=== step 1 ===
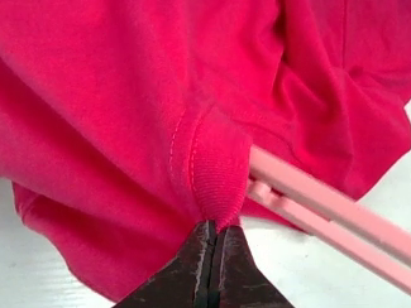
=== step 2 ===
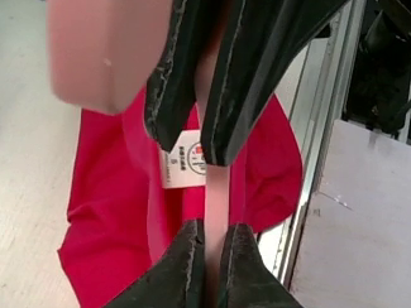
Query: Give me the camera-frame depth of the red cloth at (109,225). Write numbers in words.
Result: Forty-four centimetres.
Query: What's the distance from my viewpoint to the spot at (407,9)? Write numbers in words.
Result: Forty-seven centimetres.
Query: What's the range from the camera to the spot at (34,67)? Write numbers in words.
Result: Fifty-three centimetres.
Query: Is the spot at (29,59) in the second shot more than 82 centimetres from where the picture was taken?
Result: Nope.
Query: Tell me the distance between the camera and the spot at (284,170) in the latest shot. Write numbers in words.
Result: Fifty-one centimetres.
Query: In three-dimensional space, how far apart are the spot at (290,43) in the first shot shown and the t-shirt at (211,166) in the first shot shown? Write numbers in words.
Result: Fifteen centimetres.
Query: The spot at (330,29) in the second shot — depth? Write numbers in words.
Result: Fifty-nine centimetres.
